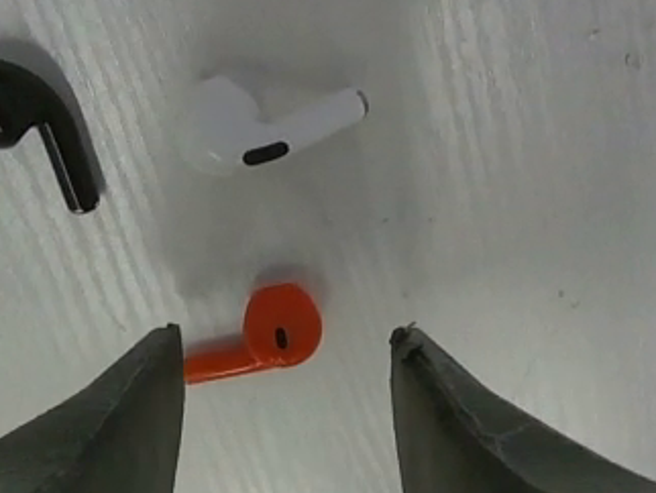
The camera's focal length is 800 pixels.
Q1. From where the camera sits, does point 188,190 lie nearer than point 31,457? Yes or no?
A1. no

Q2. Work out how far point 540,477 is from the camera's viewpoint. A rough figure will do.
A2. 8 cm

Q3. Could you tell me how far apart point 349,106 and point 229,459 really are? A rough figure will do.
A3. 9 cm

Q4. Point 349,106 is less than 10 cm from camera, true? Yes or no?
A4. no

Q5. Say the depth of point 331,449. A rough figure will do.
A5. 18 cm

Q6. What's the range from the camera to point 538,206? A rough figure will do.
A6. 15 cm

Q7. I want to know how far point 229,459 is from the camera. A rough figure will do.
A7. 18 cm

